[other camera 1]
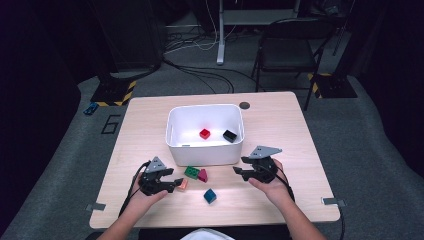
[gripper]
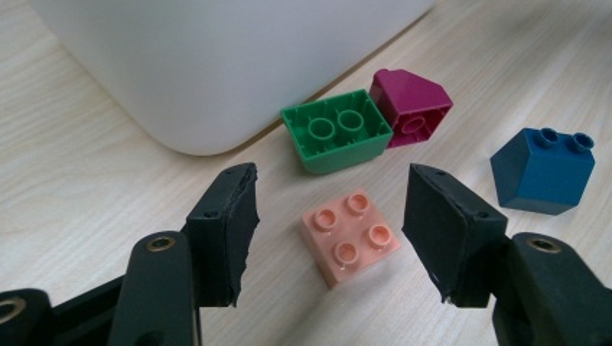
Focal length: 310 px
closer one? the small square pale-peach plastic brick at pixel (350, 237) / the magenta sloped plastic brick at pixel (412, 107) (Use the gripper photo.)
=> the small square pale-peach plastic brick
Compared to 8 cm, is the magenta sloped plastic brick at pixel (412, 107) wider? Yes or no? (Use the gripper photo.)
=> no
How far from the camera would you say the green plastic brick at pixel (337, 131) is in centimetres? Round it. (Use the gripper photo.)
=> 16 cm
